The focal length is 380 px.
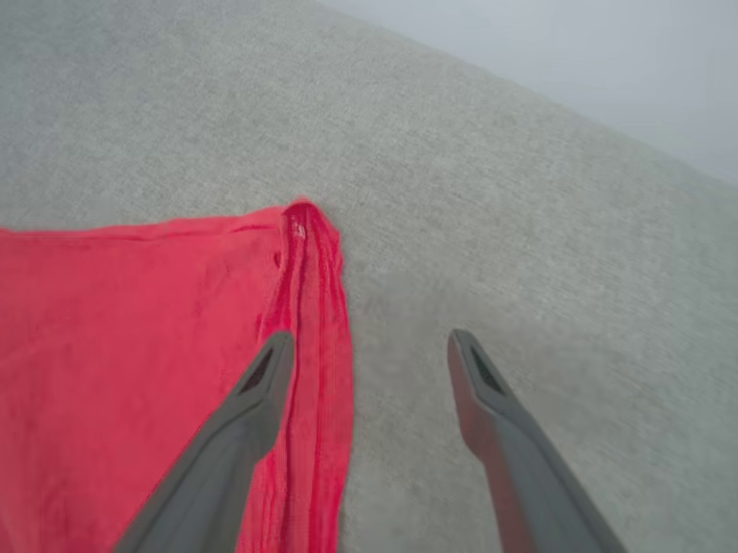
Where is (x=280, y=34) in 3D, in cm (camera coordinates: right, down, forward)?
(-6.4, -17.3, 26.8)

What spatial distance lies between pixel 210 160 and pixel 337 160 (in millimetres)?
76

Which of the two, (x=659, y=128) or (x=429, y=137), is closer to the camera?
(x=429, y=137)

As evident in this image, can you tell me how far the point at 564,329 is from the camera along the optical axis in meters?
0.202

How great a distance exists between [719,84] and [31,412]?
0.505 metres

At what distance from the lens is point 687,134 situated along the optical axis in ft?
1.132

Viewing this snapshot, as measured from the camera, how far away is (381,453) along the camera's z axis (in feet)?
0.583

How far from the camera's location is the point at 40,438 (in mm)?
168

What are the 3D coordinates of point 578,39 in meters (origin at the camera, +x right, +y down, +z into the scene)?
(0.175, -0.198, 0.316)

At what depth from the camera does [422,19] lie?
34.8 cm

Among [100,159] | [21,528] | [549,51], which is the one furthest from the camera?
[549,51]

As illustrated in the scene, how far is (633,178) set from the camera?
9.55 inches

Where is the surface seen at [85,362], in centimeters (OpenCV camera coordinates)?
(-14.1, 4.3, 18.4)

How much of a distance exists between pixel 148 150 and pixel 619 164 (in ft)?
0.964

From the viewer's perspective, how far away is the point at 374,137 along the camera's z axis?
23.8cm

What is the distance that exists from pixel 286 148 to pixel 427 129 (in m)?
0.090

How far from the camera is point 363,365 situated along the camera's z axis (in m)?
0.189

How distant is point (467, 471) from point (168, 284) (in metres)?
0.173

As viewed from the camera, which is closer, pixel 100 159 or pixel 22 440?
pixel 22 440

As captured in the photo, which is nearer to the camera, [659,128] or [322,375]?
[322,375]

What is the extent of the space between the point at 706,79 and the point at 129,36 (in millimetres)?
442

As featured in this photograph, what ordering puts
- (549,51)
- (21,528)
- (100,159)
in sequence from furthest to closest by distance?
1. (549,51)
2. (100,159)
3. (21,528)

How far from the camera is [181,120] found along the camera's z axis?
23.4 cm
